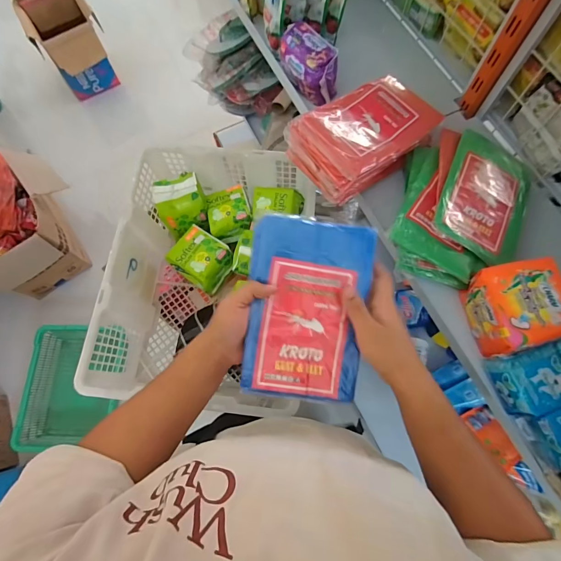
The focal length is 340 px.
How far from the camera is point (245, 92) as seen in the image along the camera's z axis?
39.57 inches

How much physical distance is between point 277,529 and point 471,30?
2.596 feet

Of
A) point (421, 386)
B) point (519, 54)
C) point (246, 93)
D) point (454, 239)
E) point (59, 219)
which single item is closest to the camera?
point (421, 386)

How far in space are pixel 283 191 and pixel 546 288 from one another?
0.451 m

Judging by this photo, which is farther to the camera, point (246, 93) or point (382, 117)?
point (246, 93)

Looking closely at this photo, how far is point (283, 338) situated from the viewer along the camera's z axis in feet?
1.262

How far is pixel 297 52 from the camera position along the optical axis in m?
0.589

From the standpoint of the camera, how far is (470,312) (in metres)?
0.493

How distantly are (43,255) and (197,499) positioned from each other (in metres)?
1.343

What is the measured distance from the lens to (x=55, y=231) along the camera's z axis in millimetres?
1293

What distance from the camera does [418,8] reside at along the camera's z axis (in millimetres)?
675

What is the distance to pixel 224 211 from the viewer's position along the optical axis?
704 mm

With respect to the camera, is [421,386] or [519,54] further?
[519,54]

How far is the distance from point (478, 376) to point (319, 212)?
0.522 m

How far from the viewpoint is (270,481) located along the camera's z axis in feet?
0.893

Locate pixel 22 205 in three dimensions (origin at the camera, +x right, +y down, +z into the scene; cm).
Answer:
(-94.5, -27.5, 124.1)

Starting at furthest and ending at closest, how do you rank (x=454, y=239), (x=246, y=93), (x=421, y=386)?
(x=246, y=93)
(x=454, y=239)
(x=421, y=386)

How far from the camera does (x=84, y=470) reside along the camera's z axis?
307mm

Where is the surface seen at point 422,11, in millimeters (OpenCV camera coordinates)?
(281, -531, 669)

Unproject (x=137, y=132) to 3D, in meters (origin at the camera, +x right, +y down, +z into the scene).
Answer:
(-0.926, -0.959, 2.197)

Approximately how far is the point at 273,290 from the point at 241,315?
0.045 m

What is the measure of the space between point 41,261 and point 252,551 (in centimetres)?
139.7
